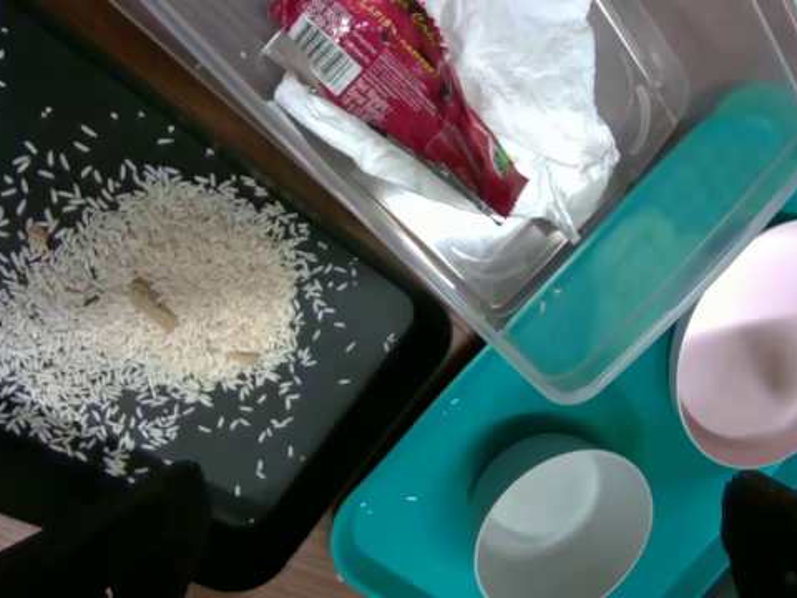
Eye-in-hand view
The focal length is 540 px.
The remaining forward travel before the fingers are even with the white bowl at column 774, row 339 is 27.2 centimetres.
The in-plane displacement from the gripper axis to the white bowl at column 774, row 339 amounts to 22.6 centimetres right and 12.8 centimetres down.
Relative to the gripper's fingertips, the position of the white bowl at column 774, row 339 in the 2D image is higher.
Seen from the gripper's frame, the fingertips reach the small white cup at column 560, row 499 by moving 6.3 centimetres right, 21.2 centimetres down and 20.0 centimetres forward.
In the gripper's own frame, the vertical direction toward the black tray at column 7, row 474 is down.
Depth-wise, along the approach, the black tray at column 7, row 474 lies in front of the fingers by 12.2 centimetres.
